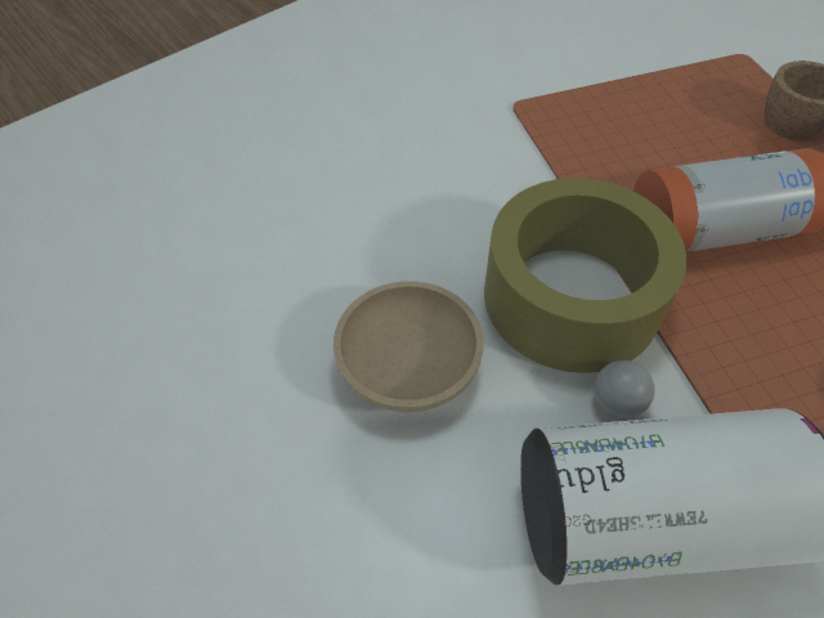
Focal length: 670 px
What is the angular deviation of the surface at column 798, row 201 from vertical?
about 37 deg
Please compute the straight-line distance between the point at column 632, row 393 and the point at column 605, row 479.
about 8.2 centimeters
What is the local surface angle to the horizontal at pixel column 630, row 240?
about 90 deg
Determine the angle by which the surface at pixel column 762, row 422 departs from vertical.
about 57 deg
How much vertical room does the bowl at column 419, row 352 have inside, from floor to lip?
about 2.0 centimeters
